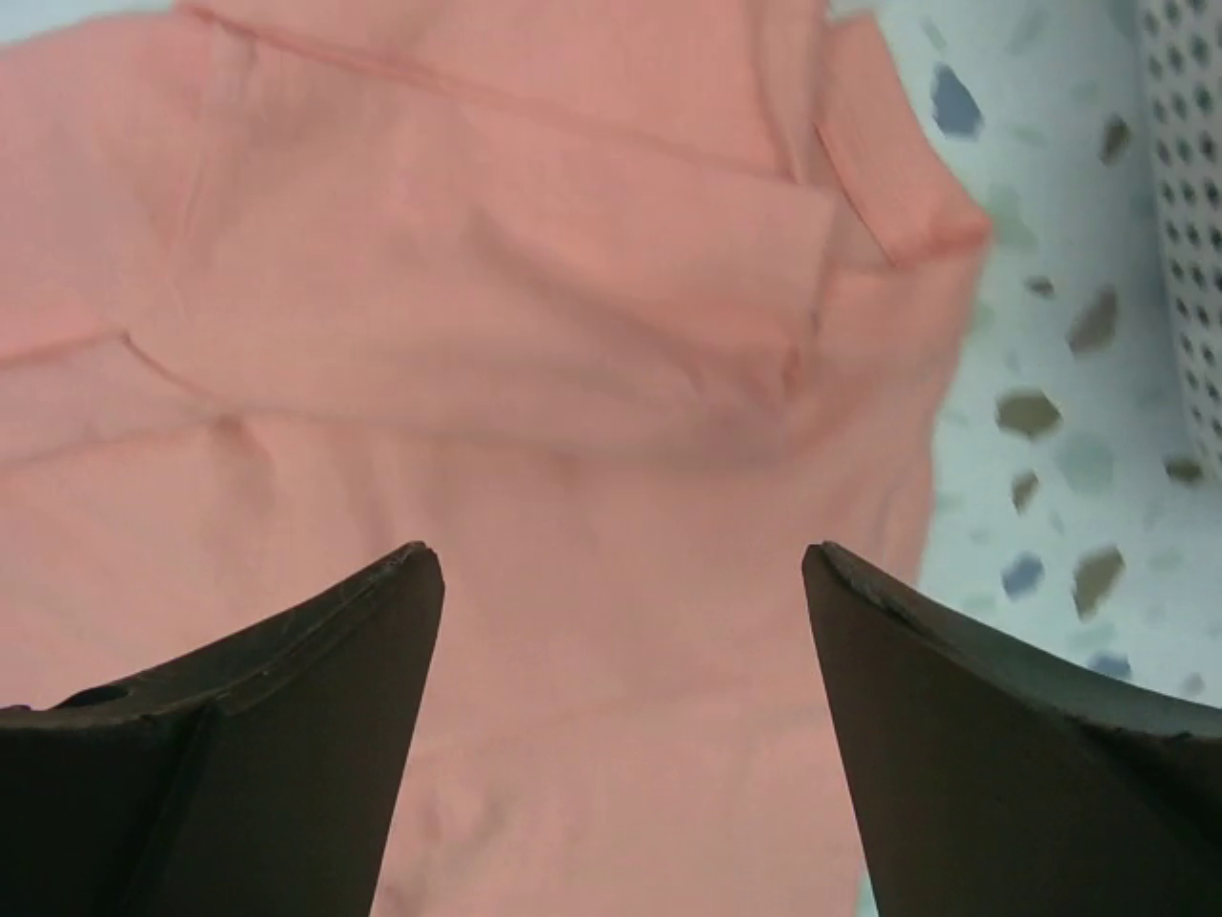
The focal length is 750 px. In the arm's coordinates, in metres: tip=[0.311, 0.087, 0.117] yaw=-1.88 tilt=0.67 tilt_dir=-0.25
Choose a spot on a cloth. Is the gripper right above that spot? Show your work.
Cloth: at (579, 295)
Where the gripper would land: (638, 457)
Offset right in the image ≈ -0.019 m
Offset up in the image ≈ 0.053 m
Image right, in the arm's axes = (cos(yaw), sin(yaw)) = (cos(-1.88), sin(-1.88)) = (-0.304, -0.953)
Image up, in the arm's axes = (-sin(yaw), cos(yaw)) = (0.953, -0.304)
Move = offset right × image right + offset up × image up = -0.019 × (-0.304, -0.953) + 0.053 × (0.953, -0.304) = (0.056, 0.002) m
Target = tip + move = (0.311, 0.087) + (0.056, 0.002) = (0.367, 0.089) m
Length of the move = √(0.056² + 0.002²) = 0.056 m
Lined up (within 0.02 m)? 0.056 ≥ 0.02, so no
